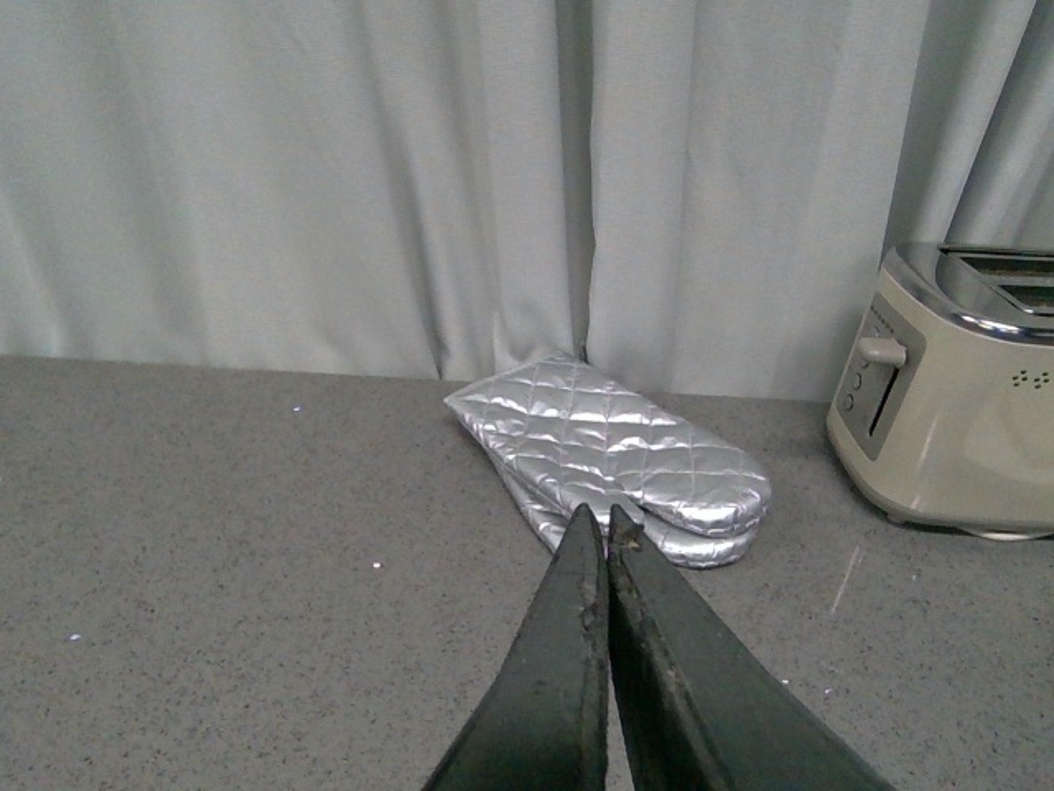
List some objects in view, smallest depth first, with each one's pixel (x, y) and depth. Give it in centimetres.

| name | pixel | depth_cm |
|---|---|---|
| cream toaster | [941, 411] | 45.2 |
| silver quilted oven mitt | [560, 434] | 55.7 |
| white curtain | [704, 195] | 56.8 |

